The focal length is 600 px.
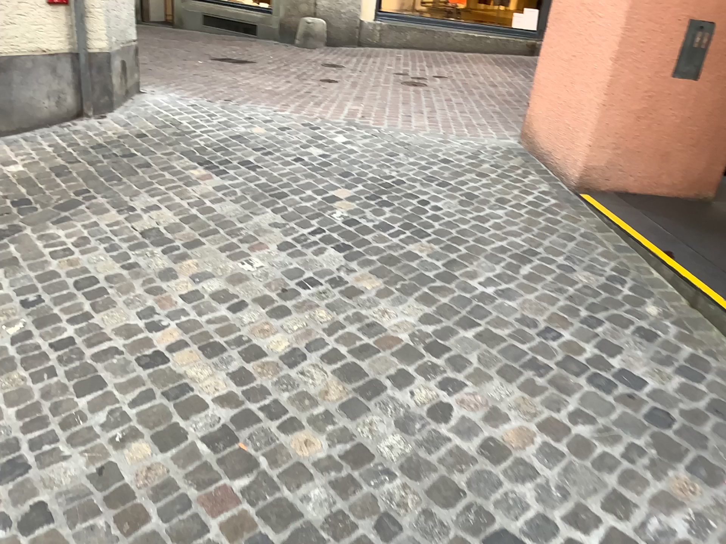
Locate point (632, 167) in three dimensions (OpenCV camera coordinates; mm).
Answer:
(1635, -625, 3570)

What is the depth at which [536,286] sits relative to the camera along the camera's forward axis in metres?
2.71

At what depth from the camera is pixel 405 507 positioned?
168cm

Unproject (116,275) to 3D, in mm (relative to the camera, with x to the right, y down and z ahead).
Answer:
(-1083, 11, 2705)

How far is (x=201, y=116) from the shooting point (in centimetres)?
476

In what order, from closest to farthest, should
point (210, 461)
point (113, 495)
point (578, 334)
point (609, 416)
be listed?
1. point (113, 495)
2. point (210, 461)
3. point (609, 416)
4. point (578, 334)

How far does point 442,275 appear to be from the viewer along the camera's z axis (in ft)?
9.06

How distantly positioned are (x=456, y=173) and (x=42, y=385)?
109 inches

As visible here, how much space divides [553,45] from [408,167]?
1.26 meters

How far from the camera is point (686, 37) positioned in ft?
10.7

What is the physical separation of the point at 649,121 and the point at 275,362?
2.63m

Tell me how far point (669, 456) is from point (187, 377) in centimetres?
160

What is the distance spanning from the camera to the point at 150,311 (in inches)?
96.9

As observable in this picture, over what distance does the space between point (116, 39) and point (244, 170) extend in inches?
61.3

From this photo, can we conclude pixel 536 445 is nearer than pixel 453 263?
Yes

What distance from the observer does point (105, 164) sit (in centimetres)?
383

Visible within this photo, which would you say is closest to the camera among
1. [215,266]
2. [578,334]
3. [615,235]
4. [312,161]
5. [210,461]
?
[210,461]

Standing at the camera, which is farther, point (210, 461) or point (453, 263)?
point (453, 263)

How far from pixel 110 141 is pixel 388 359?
2931mm

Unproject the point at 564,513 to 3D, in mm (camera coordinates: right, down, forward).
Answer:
(576, 669, 1672)

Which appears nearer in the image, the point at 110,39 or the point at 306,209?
the point at 306,209

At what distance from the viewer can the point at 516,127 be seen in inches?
195

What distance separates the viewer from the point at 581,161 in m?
3.64
